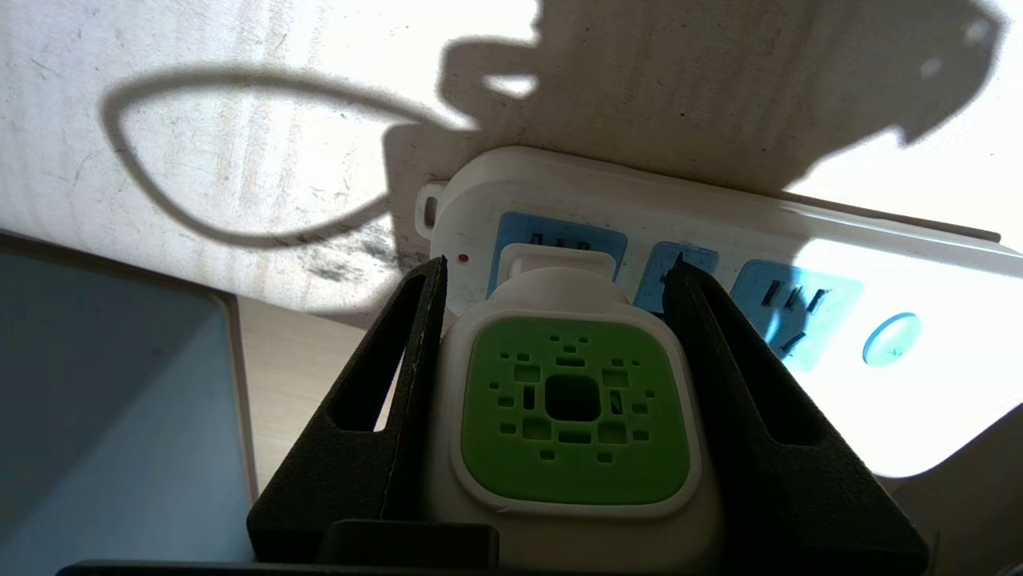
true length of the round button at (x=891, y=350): 2.0 centimeters
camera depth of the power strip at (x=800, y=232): 14.5 centimeters
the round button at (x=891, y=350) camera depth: 15.9 centimeters
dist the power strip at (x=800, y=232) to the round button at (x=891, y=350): 5.2 centimeters
